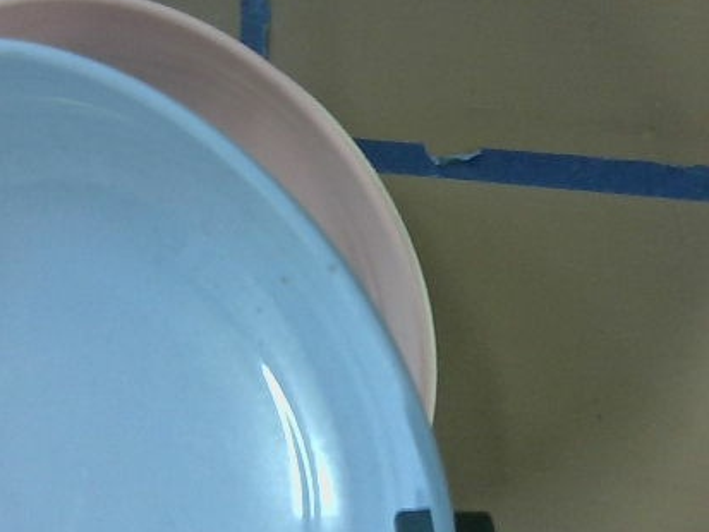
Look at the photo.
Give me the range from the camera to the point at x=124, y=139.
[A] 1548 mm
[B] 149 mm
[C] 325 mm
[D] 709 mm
[B] 149 mm
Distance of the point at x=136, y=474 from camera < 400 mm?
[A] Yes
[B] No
[A] Yes
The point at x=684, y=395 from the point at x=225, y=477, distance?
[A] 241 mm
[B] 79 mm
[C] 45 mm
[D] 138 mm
[D] 138 mm
